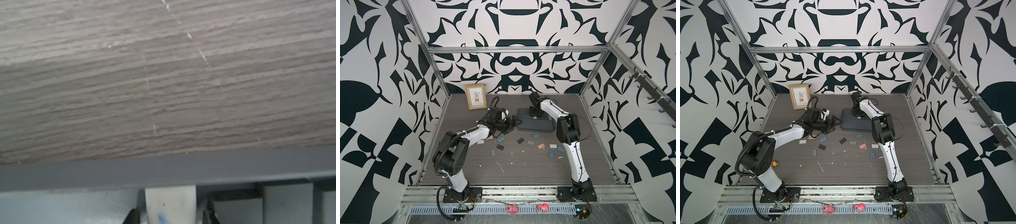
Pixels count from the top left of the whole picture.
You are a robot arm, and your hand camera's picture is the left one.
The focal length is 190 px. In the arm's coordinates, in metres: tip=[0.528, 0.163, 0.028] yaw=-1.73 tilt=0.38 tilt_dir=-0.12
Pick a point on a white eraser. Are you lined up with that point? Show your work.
White eraser: at (171, 220)
Going straight down, the gripper lands at: (176, 217)
Offset right in the image ≈ -0.001 m
Offset up in the image ≈ 0.008 m
Image right, in the arm's axes = (cos(yaw), sin(yaw)) = (cos(-1.73), sin(-1.73)) = (-0.159, -0.987)
Image up, in the arm's axes = (-sin(yaw), cos(yaw)) = (0.987, -0.159)
Move = offset right × image right + offset up × image up = -0.001 × (-0.159, -0.987) + 0.008 × (0.987, -0.159) = (0.008, 0.000) m
Target = tip + move = (0.528, 0.163) + (0.008, 0.000) = (0.536, 0.163) m
Length of the move = √(0.008² + 0.000²) = 0.008 m
Lined up (within 0.02 m)? 0.008 < 0.02, so yes
